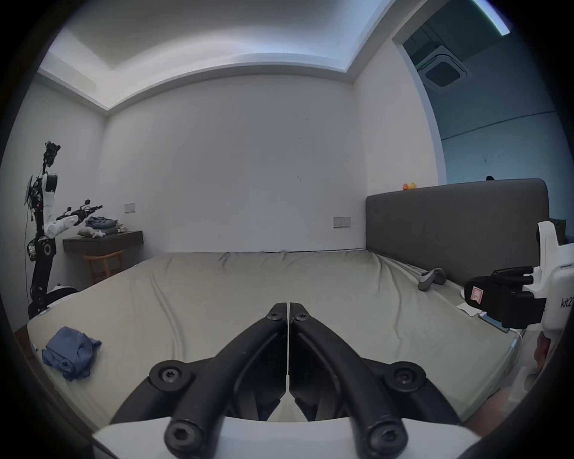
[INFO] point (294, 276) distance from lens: 0.92 metres.
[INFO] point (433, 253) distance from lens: 0.71 metres.
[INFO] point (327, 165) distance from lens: 1.45 metres.
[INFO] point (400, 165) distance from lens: 1.02 metres.
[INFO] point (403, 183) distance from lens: 1.01 metres.
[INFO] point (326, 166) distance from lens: 1.45 metres.
